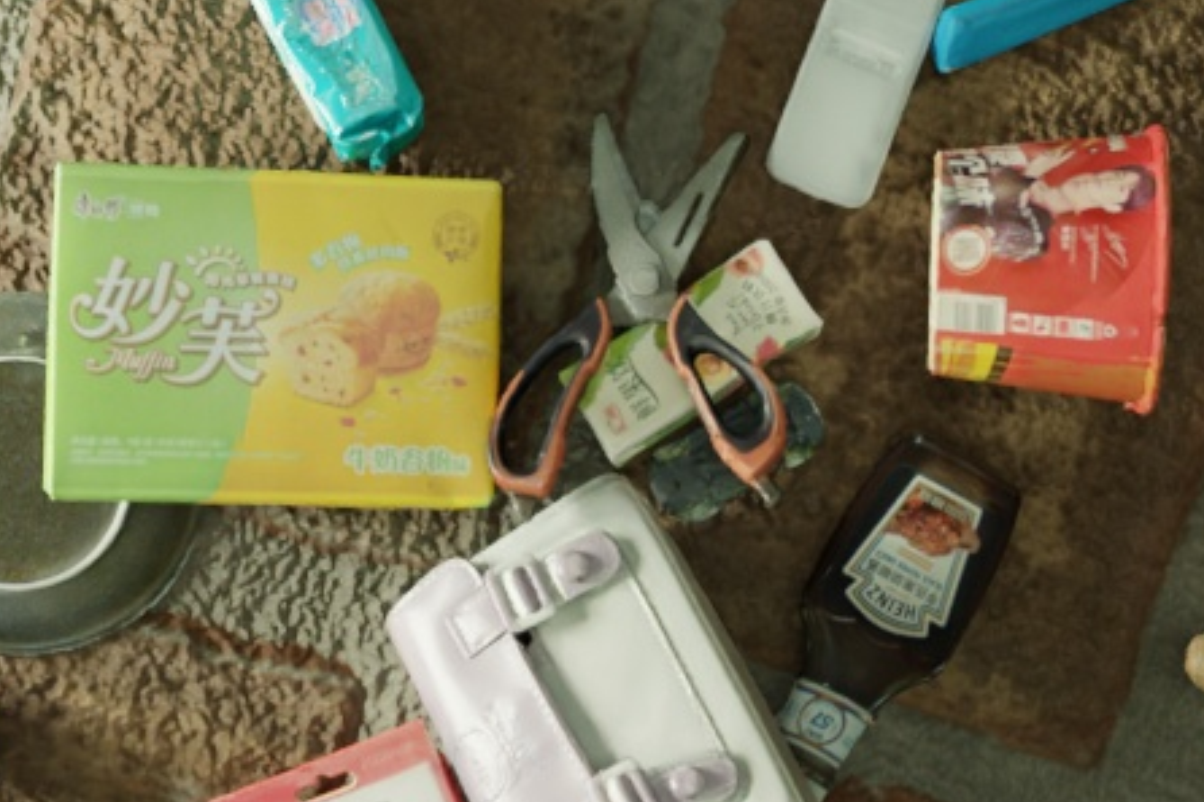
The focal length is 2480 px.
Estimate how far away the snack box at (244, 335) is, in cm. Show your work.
Opposite edges: (48, 335), (501, 335)
Actual span ~ 21.5 cm
Span in pixels = 501 - 48 = 453 px
Depth = focal length * actual span / span in pixels = 2480 * 21.5 / 453 = 117.7 cm
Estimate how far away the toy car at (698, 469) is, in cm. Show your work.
Opposite edges: (652, 498), (822, 410)
Actual span ~ 9.4 cm
Span in pixels = sqrt((822 - 652)**2 + (498 - 410)**2) = 191 px
Depth = focal length * actual span / span in pixels = 2480 * 9.4 / 191 = 122.1 cm
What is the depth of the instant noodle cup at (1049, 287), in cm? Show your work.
Opposite edges: (1146, 127), (1146, 414)
Actual span ~ 13.7 cm
Span in pixels = 414 - 127 = 287 px
Depth = focal length * actual span / span in pixels = 2480 * 13.7 / 287 = 118.4 cm
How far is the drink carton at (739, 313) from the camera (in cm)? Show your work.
Opposite edges: (586, 426), (795, 281)
Actual span ~ 12.4 cm
Span in pixels = sqrt((795 - 586)**2 + (426 - 281)**2) = 254 px
Depth = focal length * actual span / span in pixels = 2480 * 12.4 / 254 = 121.1 cm
